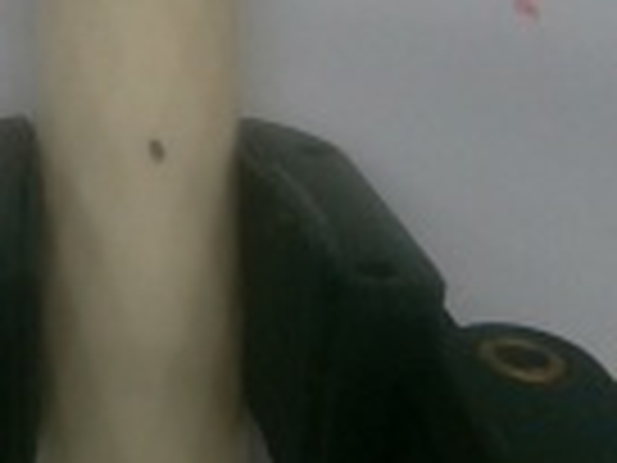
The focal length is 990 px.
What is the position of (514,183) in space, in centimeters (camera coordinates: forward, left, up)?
(12.7, -2.3, 0.6)

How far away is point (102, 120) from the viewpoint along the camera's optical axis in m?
0.089

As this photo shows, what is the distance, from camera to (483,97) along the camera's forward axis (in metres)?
0.129

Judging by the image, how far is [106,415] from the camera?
82 mm

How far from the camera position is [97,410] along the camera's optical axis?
8.2cm

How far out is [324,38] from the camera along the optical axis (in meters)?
0.126

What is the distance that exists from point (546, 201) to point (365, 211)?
4.8cm

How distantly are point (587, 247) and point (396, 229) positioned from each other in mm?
50

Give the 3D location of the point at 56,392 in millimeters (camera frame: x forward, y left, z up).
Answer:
(83, 21, -14)

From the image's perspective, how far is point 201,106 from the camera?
0.092m

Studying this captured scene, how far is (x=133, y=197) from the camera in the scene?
87 millimetres

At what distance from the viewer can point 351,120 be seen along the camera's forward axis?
4.87 inches

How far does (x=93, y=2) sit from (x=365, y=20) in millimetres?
46

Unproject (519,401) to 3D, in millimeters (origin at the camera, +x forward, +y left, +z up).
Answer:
(73, -14, -11)

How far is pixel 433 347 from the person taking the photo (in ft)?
0.257

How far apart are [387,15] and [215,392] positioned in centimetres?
6.2
